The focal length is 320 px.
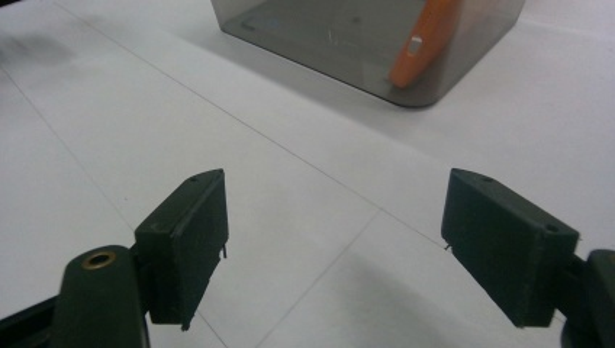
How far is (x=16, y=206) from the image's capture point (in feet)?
0.612

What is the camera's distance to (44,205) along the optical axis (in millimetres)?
185

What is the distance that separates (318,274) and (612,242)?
129 millimetres

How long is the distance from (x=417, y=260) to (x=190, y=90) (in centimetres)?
20.5

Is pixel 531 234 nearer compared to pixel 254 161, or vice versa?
pixel 531 234

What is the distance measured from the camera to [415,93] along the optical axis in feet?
0.644

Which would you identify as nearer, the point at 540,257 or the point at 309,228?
the point at 540,257

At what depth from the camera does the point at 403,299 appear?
0.431ft

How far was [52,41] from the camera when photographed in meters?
0.328

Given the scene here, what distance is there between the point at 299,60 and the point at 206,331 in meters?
0.200

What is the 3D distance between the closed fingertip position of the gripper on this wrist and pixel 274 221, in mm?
59

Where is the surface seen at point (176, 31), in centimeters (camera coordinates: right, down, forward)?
(-13.2, -14.4, 31.7)

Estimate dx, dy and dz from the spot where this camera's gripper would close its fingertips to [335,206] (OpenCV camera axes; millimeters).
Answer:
(6, 11, 52)

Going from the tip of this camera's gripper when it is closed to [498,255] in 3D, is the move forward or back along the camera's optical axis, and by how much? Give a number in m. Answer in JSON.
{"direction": "back", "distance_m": 0.037}

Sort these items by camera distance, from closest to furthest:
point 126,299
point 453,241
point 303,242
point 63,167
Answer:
point 126,299 → point 453,241 → point 303,242 → point 63,167

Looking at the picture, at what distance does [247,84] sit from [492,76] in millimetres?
177

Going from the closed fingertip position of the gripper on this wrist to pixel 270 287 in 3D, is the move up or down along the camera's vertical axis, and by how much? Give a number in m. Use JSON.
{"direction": "down", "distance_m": 0.045}

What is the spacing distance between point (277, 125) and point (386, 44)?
0.273 feet

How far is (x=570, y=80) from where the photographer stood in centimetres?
20.7

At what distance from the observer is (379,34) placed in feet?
0.597

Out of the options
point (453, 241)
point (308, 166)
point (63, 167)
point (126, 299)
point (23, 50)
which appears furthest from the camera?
point (23, 50)

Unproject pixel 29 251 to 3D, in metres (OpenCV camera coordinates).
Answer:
(-0.147, 0.041, 0.166)

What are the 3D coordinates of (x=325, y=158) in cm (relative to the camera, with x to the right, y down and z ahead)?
(1.1, -0.9, 18.7)

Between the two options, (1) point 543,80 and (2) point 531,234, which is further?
(1) point 543,80

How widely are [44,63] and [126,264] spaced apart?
13.56 inches

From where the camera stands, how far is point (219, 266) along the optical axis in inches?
5.90

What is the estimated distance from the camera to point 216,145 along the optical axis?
20.5cm
